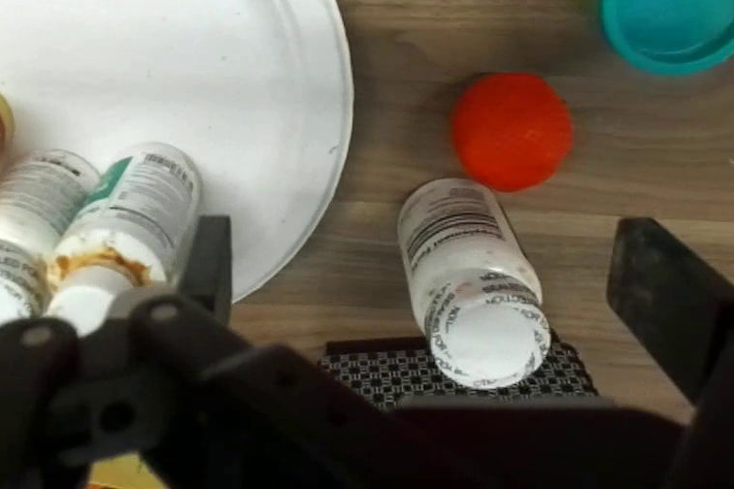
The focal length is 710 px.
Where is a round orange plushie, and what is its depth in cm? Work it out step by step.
Position in the image: (513, 132)
Edges: (450, 132), (573, 132)
Apparent size = 573 - 450 = 123 px
Real size ~ 4.4 cm
Depth = focal length * real size / apparent size = 710 * 4.4 / 123 = 25.4 cm
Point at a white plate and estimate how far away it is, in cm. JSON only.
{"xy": [102, 4], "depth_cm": 28.1}
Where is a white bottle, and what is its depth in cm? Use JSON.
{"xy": [466, 246], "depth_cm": 24.9}
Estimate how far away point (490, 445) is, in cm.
8.8
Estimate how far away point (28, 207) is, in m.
0.258
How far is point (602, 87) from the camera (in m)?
0.287
